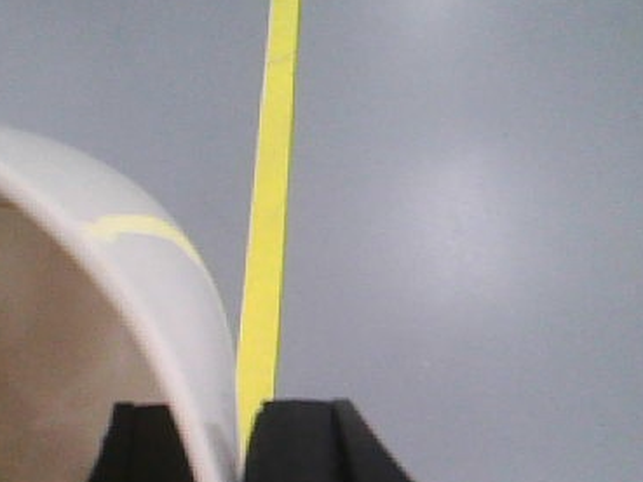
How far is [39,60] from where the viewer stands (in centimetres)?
152.9

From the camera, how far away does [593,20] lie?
64.42 inches

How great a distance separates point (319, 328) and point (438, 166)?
1.190 feet

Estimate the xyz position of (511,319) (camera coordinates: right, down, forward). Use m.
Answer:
(0.257, 0.107, 1.214)

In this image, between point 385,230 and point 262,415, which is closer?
point 262,415

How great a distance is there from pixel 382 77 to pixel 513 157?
0.274m

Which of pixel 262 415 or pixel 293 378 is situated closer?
pixel 262 415

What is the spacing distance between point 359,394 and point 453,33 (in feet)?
2.513

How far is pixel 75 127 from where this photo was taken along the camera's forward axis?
1421 mm

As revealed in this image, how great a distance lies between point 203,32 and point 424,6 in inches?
16.57

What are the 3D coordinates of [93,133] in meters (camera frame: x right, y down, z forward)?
(-0.382, -0.182, 1.414)

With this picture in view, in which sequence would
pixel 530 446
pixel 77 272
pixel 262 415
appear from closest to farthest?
pixel 262 415 → pixel 77 272 → pixel 530 446

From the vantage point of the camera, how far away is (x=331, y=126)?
4.747ft

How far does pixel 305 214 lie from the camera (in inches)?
52.14

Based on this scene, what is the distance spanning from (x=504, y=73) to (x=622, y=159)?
256 millimetres

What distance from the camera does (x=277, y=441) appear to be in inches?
4.10

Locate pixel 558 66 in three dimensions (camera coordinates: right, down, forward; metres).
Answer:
(0.408, -0.303, 1.551)

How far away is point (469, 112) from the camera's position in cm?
147.7

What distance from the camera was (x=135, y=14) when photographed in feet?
5.310

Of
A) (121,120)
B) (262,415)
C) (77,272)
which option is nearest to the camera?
(262,415)

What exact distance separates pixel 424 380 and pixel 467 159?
16.27 inches

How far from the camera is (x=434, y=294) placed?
1235mm

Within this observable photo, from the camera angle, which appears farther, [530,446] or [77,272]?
[530,446]
